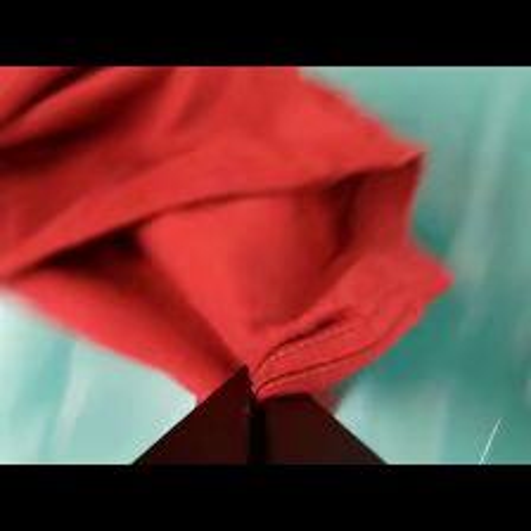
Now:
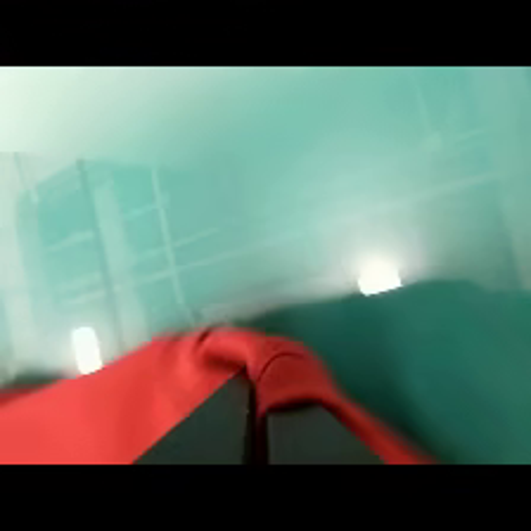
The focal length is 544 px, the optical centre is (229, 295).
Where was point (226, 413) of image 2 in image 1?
on the gripper
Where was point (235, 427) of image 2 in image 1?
on the gripper
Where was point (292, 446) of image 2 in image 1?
on the gripper
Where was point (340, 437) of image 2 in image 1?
on the gripper
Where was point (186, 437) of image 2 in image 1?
on the gripper
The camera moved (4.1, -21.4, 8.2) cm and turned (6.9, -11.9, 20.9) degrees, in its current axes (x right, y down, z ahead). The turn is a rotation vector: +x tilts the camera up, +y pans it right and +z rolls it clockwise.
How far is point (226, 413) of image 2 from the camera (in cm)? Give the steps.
Match in image 1: it moves with the camera, so can't triangulate
Estimated depth ≈ 12.6 cm
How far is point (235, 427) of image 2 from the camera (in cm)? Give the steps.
Match in image 1: it moves with the camera, so can't triangulate
Estimated depth ≈ 11.9 cm
